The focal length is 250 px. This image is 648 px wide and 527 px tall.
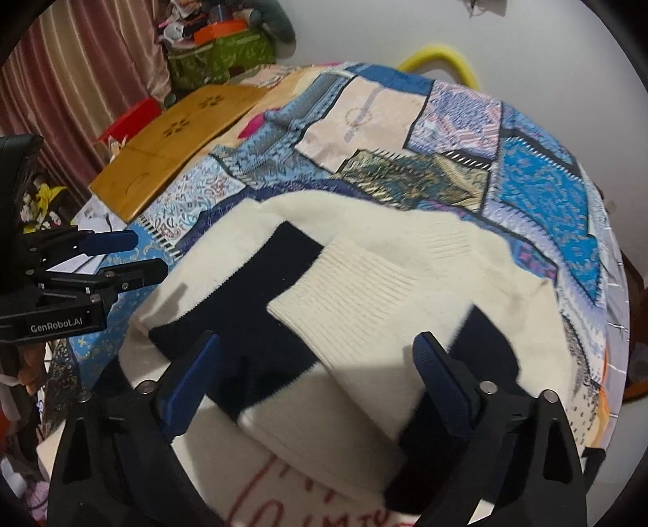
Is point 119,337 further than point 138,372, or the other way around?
point 119,337

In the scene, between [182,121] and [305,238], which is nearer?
[305,238]

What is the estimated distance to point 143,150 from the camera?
1.586 ft

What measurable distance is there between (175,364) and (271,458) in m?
0.088

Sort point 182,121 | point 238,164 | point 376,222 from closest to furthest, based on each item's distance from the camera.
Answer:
point 376,222 → point 238,164 → point 182,121

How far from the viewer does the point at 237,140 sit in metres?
0.405

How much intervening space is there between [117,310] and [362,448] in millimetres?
298

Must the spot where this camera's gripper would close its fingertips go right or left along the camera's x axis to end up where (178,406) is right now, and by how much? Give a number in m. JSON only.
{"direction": "left", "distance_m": 0.047}

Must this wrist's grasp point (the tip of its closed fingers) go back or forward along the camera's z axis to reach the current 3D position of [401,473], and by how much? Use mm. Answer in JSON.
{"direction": "back", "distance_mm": 26}

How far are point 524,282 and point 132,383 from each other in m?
0.336

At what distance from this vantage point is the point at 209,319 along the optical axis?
0.176 meters

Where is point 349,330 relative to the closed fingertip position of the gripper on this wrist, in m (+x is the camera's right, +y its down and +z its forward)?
(0.019, 0.001, 0.017)

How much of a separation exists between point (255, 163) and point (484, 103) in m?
0.496

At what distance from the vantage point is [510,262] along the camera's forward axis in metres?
0.172

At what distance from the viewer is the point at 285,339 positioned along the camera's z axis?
159 millimetres

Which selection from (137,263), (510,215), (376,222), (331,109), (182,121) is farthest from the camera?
(182,121)

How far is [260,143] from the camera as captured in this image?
1.278 feet

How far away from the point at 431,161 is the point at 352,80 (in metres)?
0.291

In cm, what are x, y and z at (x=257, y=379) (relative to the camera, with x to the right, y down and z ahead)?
(-3.7, 7.0, 14.6)

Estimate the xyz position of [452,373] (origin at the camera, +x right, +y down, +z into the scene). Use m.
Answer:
(0.050, 0.038, 0.076)

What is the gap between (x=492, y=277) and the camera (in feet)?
0.546

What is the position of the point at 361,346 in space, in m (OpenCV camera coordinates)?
(0.026, 0.045, 0.139)

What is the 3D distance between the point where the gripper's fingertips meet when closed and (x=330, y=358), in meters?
0.019

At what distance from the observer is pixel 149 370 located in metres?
0.150

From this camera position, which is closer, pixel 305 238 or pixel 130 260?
pixel 305 238

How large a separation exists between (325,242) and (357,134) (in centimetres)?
31.9

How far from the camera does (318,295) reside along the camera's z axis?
16.4cm
